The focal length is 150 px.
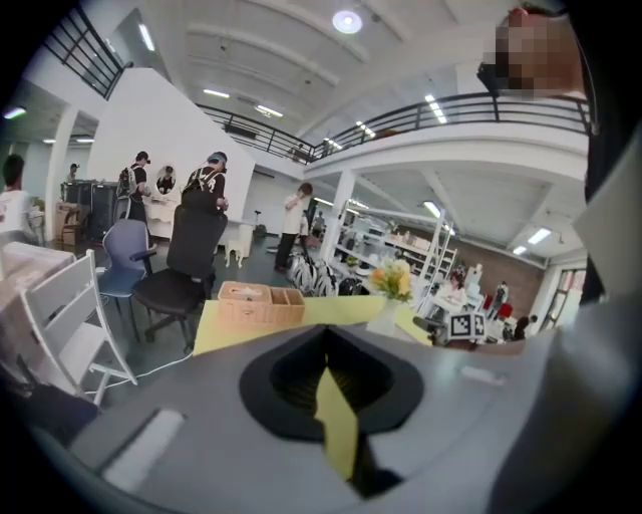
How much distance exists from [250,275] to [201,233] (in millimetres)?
1487

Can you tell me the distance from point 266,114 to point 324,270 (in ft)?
24.703

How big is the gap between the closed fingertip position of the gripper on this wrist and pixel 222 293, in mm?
502

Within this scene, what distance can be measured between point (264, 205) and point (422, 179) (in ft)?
16.642

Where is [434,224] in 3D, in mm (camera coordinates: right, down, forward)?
(1506, -372, 1744)

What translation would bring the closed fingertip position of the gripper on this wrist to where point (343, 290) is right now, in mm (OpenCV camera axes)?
(316, 540, 2159)

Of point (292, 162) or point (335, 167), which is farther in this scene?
point (292, 162)

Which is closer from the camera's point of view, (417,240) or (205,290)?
(205,290)

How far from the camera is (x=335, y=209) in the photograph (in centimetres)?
322.7

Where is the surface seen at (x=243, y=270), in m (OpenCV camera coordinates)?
(-1.406, 0.329, 2.498)

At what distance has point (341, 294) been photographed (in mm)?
2281

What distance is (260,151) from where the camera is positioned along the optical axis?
12.643ft

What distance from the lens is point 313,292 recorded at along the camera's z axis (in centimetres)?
234.0

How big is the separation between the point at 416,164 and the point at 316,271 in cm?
231.0

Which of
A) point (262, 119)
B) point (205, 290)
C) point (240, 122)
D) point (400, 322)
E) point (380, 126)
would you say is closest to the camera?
point (400, 322)

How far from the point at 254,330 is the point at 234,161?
3.263 metres

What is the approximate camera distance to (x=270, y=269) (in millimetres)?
2912

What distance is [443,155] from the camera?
1.451m

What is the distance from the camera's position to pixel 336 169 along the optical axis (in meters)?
3.313

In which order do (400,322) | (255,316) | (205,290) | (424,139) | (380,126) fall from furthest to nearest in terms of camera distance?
(380,126)
(424,139)
(205,290)
(400,322)
(255,316)

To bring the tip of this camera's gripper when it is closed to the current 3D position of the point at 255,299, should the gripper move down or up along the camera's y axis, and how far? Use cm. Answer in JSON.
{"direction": "down", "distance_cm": 11.1}

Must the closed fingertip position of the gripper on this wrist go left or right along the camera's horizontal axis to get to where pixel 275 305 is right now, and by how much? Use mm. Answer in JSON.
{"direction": "left", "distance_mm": 174}

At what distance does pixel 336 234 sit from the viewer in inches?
129.45

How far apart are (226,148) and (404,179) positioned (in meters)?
3.913

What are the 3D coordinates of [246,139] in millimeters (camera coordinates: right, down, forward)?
(-2283, -3392, 3632)

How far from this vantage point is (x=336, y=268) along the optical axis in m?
3.189
